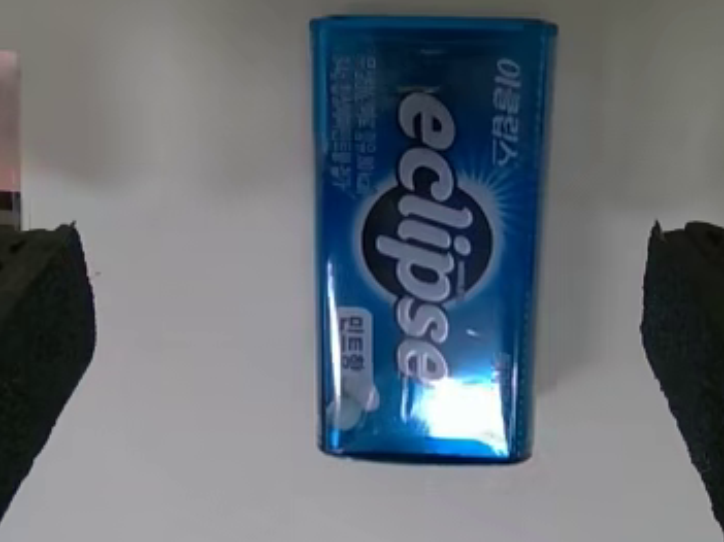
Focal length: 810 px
the blue-and-white pack physical width: 3.7 centimeters
the blue-and-white pack distance from viewpoint: 13.0 centimeters
length of the blue-and-white pack: 7.5 centimeters
